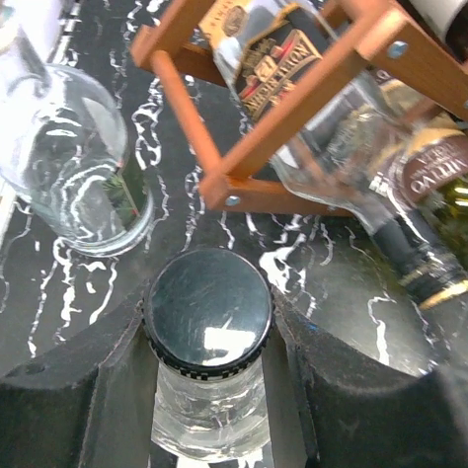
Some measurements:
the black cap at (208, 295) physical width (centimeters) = 3.2
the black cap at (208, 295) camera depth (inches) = 4.3
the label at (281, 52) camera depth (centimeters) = 24.1
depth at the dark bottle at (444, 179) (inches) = 10.8
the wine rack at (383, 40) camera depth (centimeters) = 16.6
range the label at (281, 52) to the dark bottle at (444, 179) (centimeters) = 13.3
